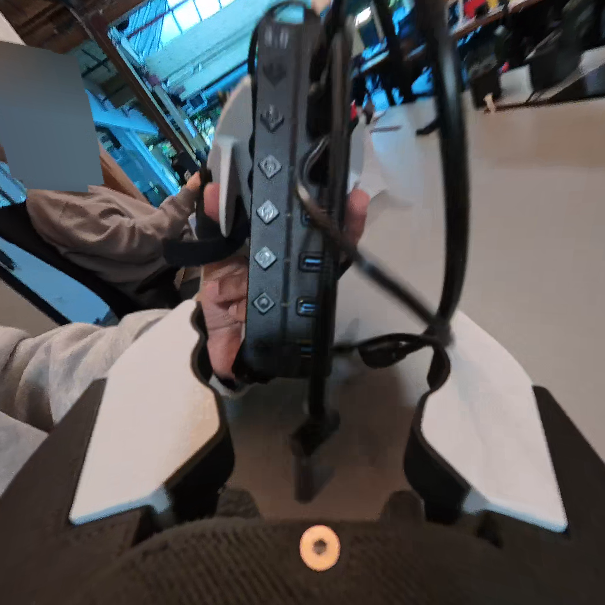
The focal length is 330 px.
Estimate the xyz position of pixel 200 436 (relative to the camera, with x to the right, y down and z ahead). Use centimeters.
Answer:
(-2.2, 2.9, 7.2)

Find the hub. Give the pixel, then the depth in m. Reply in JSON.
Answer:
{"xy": [278, 223], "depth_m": 0.163}

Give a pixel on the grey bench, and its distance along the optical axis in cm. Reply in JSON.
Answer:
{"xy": [568, 266], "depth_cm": 21.7}

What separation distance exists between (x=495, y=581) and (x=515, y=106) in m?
0.667

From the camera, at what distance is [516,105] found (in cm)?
52.0

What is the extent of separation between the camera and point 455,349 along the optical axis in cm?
9.6

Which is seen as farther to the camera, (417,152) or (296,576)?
(417,152)

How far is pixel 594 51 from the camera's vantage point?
1.686 ft

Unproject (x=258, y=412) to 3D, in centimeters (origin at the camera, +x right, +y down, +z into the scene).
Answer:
(-3.5, 9.1, 26.7)

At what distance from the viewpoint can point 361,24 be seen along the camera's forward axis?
390.7 cm

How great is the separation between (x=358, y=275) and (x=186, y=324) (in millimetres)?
269

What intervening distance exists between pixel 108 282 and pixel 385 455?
1.077 meters

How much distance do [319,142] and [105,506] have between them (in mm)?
156

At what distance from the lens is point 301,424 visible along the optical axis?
23.3 cm

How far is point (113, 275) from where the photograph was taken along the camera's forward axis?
3.343ft

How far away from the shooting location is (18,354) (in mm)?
305

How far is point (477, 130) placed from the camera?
51.7cm

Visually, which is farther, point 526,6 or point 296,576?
point 526,6

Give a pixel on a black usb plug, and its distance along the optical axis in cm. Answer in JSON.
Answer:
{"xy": [312, 453], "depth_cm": 20.3}

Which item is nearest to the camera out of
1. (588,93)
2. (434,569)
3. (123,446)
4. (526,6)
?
(434,569)
